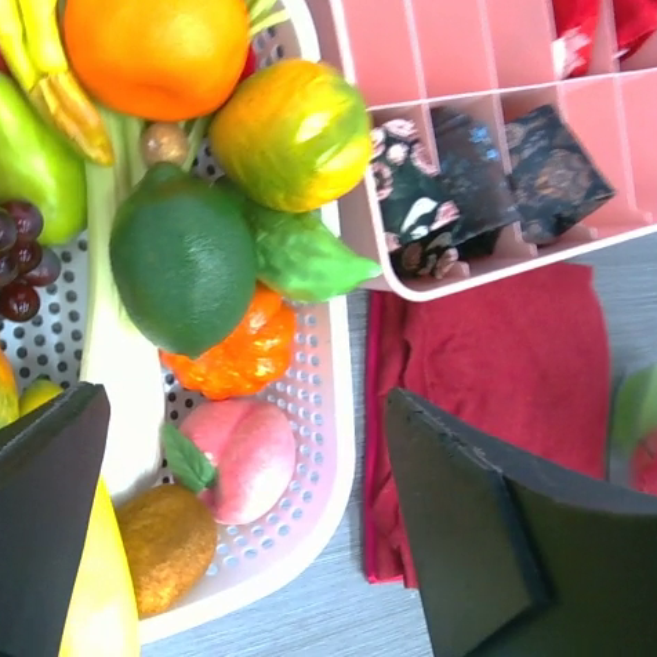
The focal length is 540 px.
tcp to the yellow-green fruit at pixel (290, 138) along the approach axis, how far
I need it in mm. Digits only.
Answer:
111
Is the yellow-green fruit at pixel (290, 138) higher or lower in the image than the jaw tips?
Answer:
higher
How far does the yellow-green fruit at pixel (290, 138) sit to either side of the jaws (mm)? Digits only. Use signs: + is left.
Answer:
-18
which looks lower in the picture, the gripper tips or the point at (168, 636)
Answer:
the point at (168, 636)
